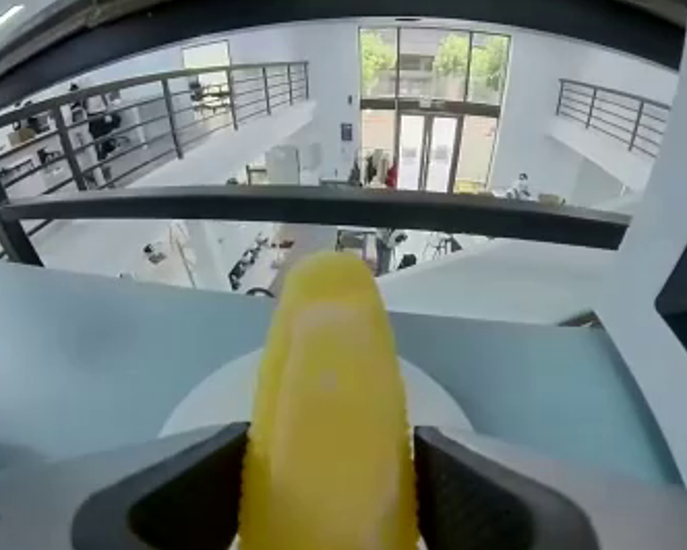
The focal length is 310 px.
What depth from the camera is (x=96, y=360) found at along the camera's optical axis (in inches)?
7.09

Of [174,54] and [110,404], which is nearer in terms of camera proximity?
[110,404]

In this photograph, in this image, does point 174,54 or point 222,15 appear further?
point 174,54

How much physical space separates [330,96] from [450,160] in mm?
2984

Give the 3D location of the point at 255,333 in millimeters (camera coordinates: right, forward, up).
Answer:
(-60, 207, -40)

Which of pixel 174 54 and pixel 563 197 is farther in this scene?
pixel 563 197

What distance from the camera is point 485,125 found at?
5.992 metres

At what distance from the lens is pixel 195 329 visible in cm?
20.9

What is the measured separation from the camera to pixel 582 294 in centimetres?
186.5

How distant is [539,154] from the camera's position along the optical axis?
6079 mm

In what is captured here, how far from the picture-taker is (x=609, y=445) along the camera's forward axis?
0.129m

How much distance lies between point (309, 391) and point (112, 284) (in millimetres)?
268

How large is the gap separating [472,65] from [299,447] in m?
7.083

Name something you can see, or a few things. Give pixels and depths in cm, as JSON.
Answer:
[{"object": "yellow corn cob", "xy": [327, 393], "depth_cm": 9.0}]

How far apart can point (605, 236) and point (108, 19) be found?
0.470 m

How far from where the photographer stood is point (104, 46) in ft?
0.668

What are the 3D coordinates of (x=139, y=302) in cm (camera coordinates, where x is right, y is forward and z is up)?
(-17.1, 23.5, -2.4)

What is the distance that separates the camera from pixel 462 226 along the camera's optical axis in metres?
0.257
